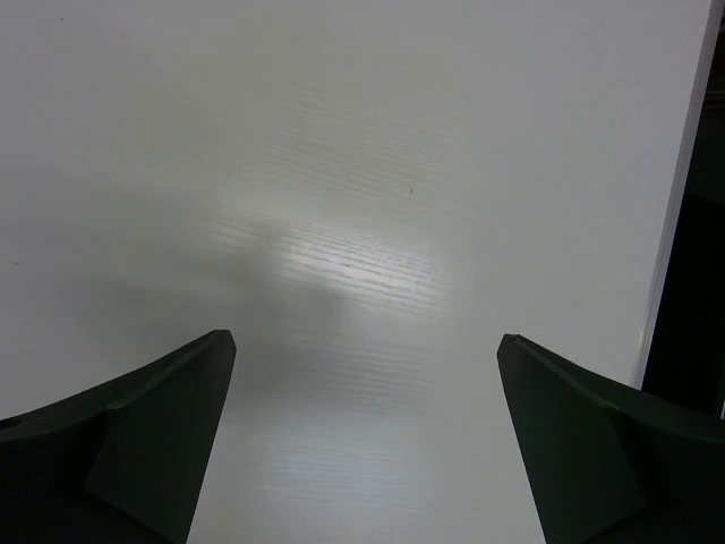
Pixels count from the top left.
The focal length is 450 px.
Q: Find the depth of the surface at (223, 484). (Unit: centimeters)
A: 26.6 cm
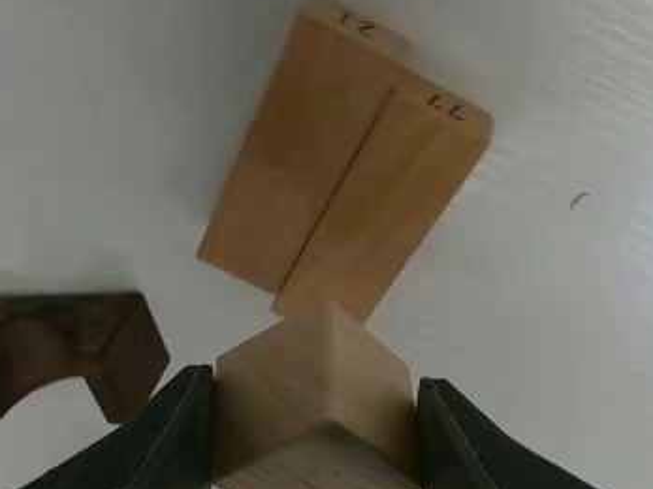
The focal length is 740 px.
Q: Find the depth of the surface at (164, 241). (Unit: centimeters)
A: 21.7 cm
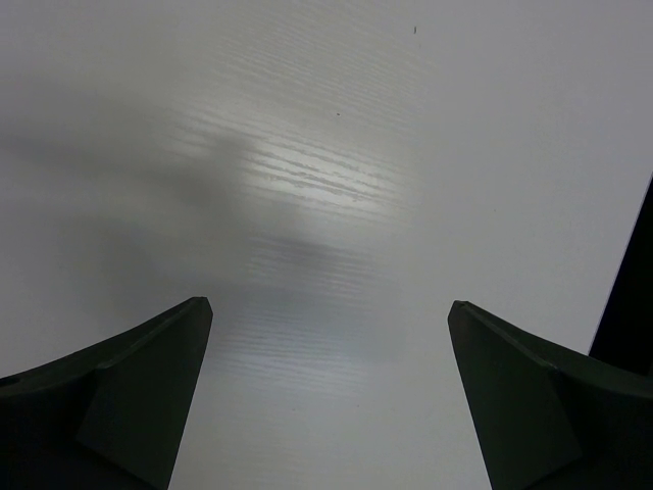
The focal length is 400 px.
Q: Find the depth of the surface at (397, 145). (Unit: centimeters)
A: 22.7 cm
